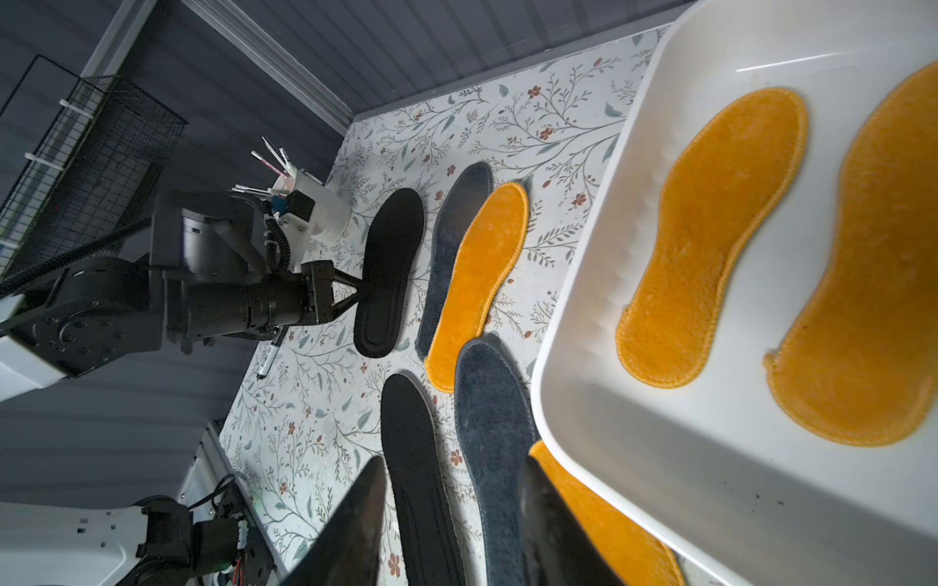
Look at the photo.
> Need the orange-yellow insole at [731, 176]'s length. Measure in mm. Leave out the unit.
237
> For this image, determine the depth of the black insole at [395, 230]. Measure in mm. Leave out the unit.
508
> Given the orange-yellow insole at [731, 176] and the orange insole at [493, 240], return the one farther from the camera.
orange insole
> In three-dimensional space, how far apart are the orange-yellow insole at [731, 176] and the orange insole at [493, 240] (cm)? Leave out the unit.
21.5
